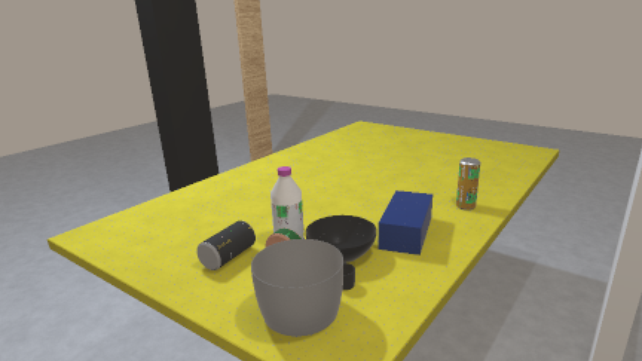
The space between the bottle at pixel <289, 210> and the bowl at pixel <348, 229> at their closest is 0.7 in.
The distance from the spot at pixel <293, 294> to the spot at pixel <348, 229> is 14.4 in.
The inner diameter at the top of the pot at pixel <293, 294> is 6.2 in.
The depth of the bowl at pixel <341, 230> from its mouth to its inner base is 2.1 in.
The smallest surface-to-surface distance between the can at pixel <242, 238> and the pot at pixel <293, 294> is 5.6 in.
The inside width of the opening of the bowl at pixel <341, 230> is 6.0 in.
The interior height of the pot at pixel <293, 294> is 4.0 in.
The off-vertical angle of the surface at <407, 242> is 0°.
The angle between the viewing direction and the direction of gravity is 69°.
